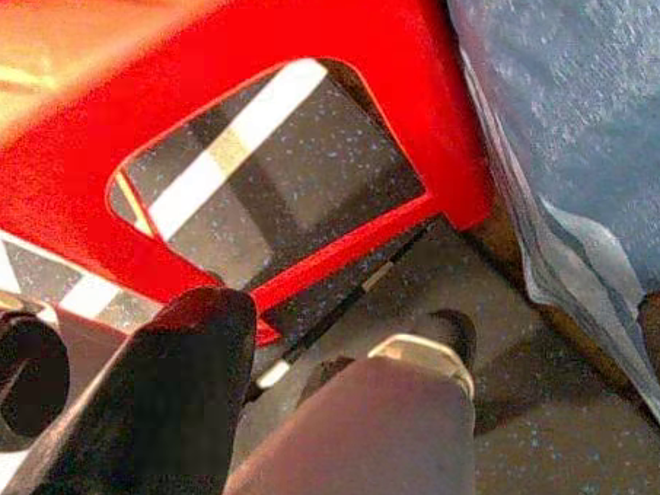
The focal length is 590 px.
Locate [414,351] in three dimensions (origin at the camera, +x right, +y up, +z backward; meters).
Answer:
(0.045, -0.054, -0.302)

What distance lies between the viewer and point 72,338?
395mm

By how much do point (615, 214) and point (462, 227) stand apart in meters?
0.397

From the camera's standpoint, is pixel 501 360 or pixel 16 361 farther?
pixel 501 360

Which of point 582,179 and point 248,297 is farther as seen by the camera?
point 582,179

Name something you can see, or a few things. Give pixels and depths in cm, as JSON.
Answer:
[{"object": "red stool", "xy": [194, 77], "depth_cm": 28.4}]

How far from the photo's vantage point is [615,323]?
0.326 meters

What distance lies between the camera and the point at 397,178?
0.658m

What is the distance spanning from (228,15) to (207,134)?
1.627 ft

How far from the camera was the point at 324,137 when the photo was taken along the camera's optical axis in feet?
2.263

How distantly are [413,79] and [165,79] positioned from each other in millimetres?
158

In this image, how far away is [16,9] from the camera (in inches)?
10.31

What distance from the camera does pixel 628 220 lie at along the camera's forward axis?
0.761 ft

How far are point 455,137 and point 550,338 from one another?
26.0 centimetres

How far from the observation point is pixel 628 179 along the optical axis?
212 mm

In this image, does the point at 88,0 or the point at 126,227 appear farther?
the point at 126,227

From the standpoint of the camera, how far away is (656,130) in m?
0.180

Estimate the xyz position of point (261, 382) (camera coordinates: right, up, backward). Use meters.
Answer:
(-0.078, -0.157, -0.689)
